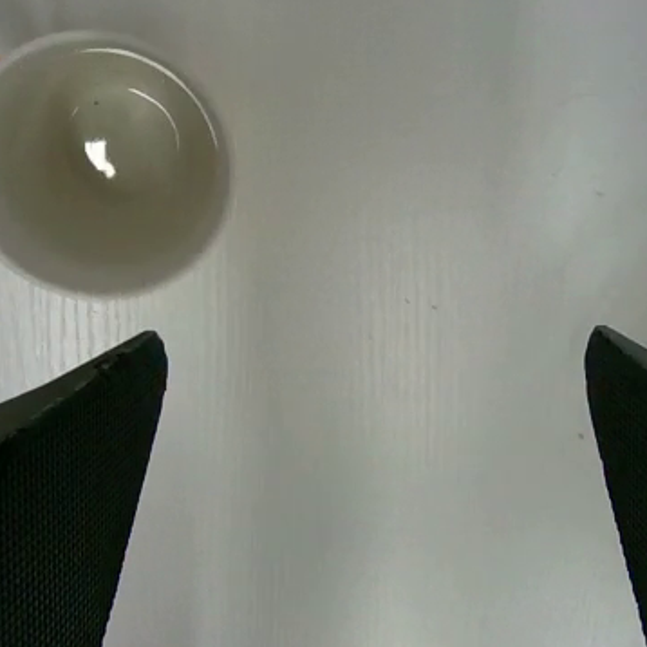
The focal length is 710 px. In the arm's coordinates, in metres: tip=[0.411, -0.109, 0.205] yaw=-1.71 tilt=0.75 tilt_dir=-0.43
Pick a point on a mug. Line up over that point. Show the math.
Mug: pixel (91, 176)
Going straight down, the gripper lands at: (268, 228)
Gap right in the picture ≈ -0.076 m
Gap up in the picture ≈ 0.027 m
Picture right, in the arm's axes = (cos(yaw), sin(yaw)) = (cos(-1.71), sin(-1.71)) = (-0.139, -0.990)
Picture up, in the arm's axes = (-sin(yaw), cos(yaw)) = (0.990, -0.139)
Move = gap right × picture right + gap up × picture up = -0.076 × (-0.139, -0.990) + 0.027 × (0.990, -0.139) = (0.037, 0.071) m
Target = tip + move = (0.411, -0.109) + (0.037, 0.071) = (0.448, -0.038) m
Distance to move = √(0.037² + 0.071²) = 0.080 m
Already lined up (within 0.02 m)? 0.080 ≥ 0.02, so no
